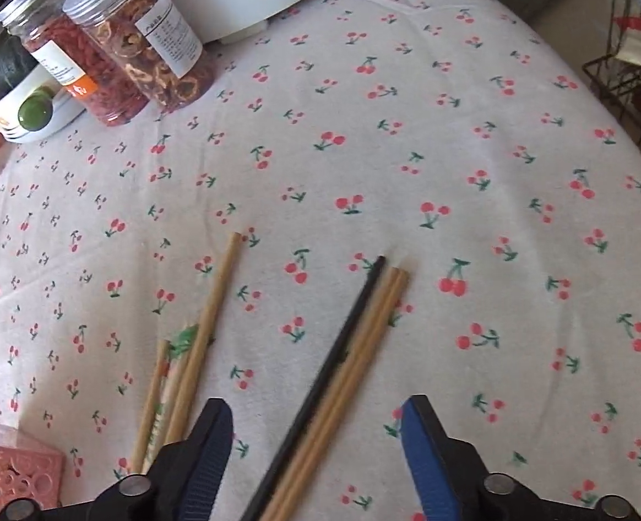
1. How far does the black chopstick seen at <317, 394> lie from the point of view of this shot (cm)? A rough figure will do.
17
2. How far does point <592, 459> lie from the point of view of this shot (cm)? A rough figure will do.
12
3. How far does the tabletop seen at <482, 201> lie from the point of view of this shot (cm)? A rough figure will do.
19
